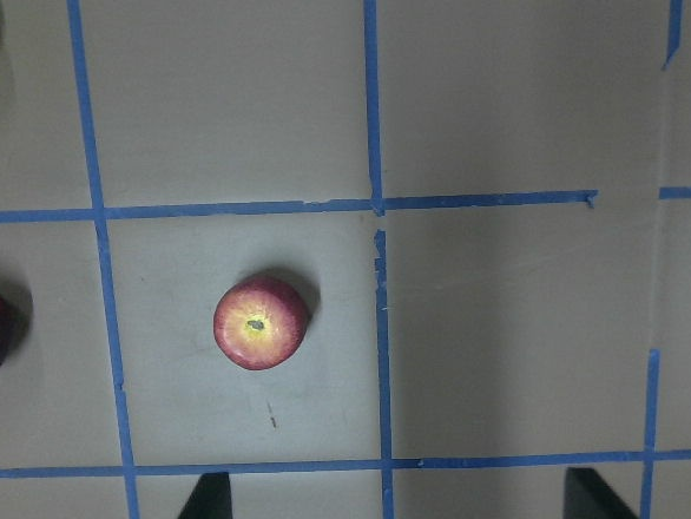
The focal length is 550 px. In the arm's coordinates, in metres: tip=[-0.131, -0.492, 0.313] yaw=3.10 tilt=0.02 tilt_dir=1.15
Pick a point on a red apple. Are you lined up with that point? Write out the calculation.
Red apple: pixel (261, 315)
Going straight down, the gripper lands at: (372, 301)
Error right in the image ≈ -0.086 m
Error up in the image ≈ 0.001 m
Image right, in the arm's axes = (cos(yaw), sin(yaw)) = (cos(3.10), sin(3.10)) = (-0.999, 0.042)
Image up, in the arm's axes = (-sin(yaw), cos(yaw)) = (-0.042, -0.999)
Move = error right × image right + error up × image up = -0.086 × (-0.999, 0.042) + 0.001 × (-0.042, -0.999) = (0.086, -0.005) m
Goal = tip + move = (-0.131, -0.492) + (0.086, -0.005) = (-0.045, -0.497) m
Distance to move = √(0.086² + (-0.005)²) = 0.086 m
Lined up (within 0.02 m)? 0.086 ≥ 0.02, so no
